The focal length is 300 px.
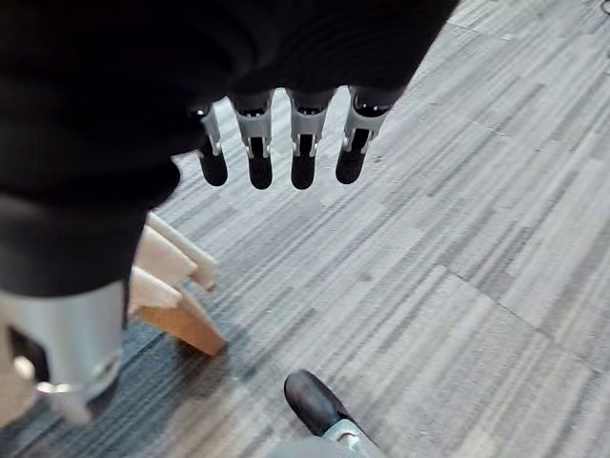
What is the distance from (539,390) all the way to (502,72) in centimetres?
87.6

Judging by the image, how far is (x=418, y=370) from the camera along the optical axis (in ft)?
1.641

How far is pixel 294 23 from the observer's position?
6.1cm

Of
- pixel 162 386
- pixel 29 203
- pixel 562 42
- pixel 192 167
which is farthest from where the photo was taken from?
pixel 562 42

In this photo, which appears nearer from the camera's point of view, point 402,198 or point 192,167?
point 402,198

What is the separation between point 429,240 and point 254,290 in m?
0.376

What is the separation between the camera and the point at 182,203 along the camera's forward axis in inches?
28.99

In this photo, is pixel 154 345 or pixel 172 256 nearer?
pixel 172 256

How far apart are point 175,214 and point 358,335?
50.5cm

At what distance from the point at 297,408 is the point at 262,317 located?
0.574 ft

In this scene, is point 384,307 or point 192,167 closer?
point 384,307

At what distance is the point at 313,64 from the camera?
0.071 meters

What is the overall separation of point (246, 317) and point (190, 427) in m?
0.200

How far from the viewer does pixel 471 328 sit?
52.3 cm

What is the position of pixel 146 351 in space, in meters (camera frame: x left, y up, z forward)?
(0.288, -0.200, 0.568)

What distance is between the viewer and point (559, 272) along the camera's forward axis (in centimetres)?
56.0

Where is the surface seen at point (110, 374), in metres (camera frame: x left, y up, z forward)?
(0.077, -0.052, 0.122)

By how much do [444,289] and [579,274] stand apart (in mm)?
248

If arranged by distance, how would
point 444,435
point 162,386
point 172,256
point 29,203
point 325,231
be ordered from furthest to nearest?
point 325,231 > point 162,386 > point 444,435 > point 172,256 > point 29,203

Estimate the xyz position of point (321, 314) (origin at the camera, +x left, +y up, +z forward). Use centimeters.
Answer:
(-4.5, -13.0, 56.8)

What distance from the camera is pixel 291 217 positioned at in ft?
2.281

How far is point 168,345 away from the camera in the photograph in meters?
0.569

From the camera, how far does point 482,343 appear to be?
508 millimetres
